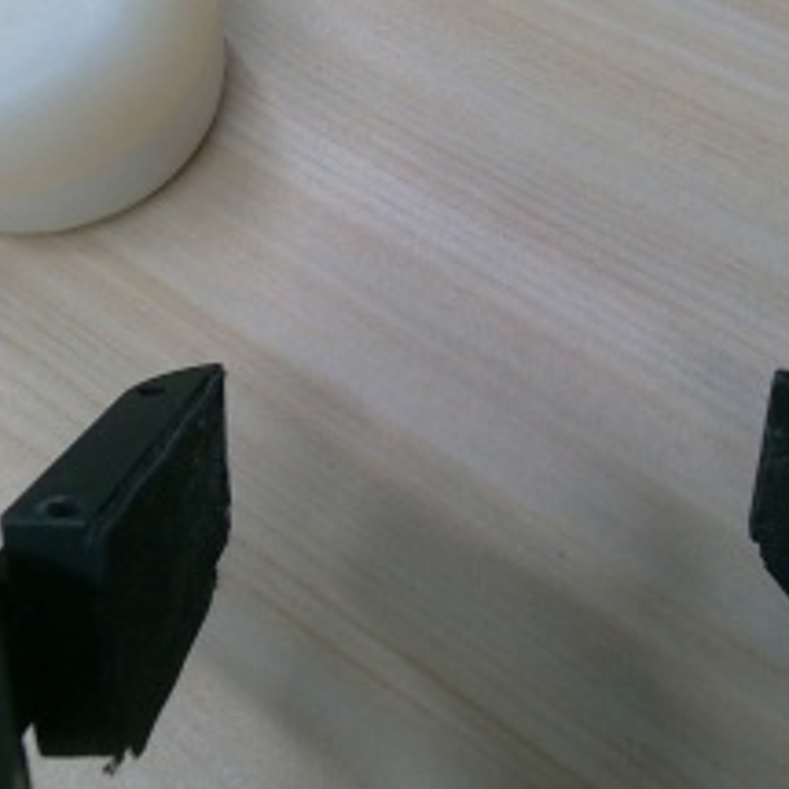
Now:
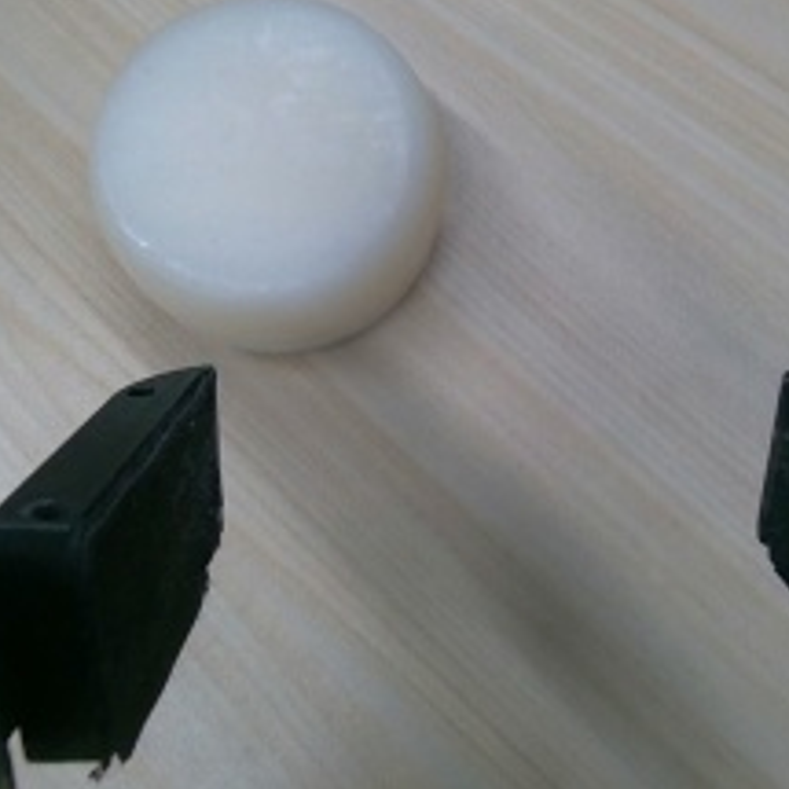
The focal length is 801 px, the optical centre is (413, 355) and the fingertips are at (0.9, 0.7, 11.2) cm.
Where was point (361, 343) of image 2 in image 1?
[158, 211]
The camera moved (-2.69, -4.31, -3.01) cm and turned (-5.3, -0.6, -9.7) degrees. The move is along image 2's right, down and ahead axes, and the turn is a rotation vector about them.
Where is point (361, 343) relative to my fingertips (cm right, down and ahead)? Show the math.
In image 1: (158, 211)
Lens distortion: small
With the camera's turn undone = (158, 211) rotated by (5.3, 0.6, 9.7) degrees = (196, 92)
Shift in y = 92 - 343 = -251 px
Pixels from centre = 92 - 355 = -263 px
Depth = (focal length * move down - pixels from centre * move ahead) / shift = (801 * (-4.31) - (-263) * (-3.01)) / (-251) = (-3452.31 - 791.63) / (-251) = -4243.94 / (-251) = 16.9 cm
Right of the camera = (x - centre x) * depth / focal length = (361 - 413) * 16.9 / 801 = -1.1 cm
Down from the camera = (y - centre y) * depth / focal length = (343 - 355) * 16.9 / 801 = -0.3 cm
Offset = (right, down, depth) - fingertips = (-1.1, -0.3, 16.9) - (0.9, 0.7, 11.2) = (-2.0, -1.0, 5.7) cm
If I closed now, would that point be between the fingertips? no
